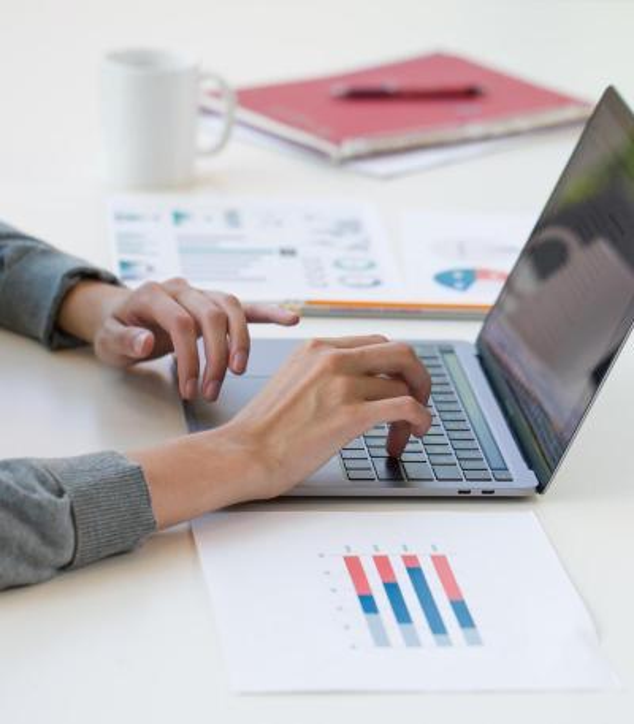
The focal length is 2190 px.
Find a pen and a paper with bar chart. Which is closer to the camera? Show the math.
Pen: pixel (404, 92), depth ~ 186.5 cm
Paper with bar chart: pixel (393, 604), depth ~ 120.7 cm
Comparison: 120.7 < 186.5
Answer: paper with bar chart
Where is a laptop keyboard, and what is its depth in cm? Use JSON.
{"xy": [428, 450], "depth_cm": 133.3}
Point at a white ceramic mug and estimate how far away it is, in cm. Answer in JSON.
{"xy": [156, 116], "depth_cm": 166.3}
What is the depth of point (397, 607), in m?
1.21
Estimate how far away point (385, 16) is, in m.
2.11
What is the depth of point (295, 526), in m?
1.26
